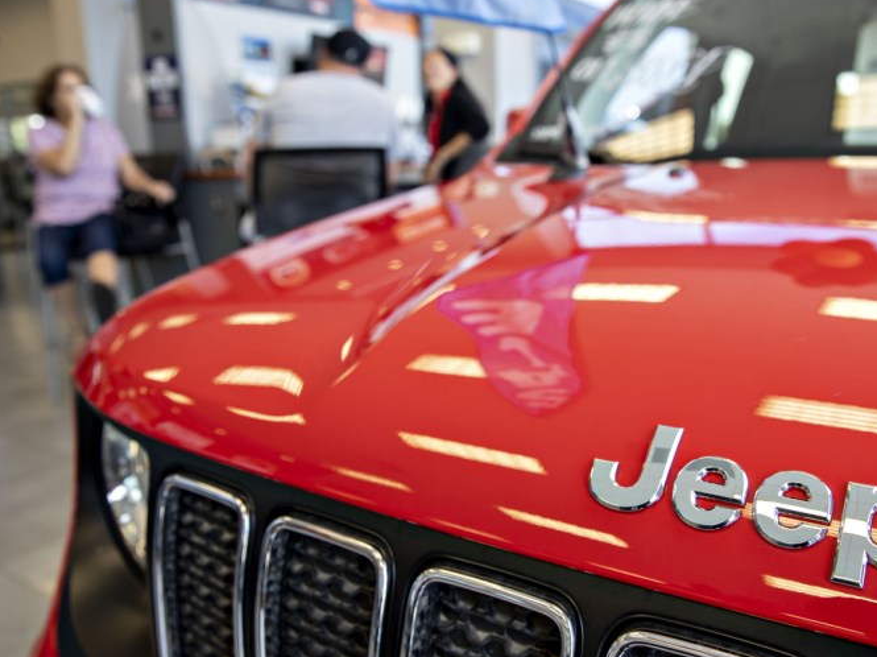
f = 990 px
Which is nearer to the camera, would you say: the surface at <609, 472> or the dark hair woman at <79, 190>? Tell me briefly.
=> It looks like the surface at <609, 472> is nearer.
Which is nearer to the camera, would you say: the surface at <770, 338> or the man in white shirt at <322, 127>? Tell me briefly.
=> It looks like the surface at <770, 338> is nearer.
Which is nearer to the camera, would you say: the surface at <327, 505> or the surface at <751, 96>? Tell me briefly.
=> It looks like the surface at <327, 505> is nearer.
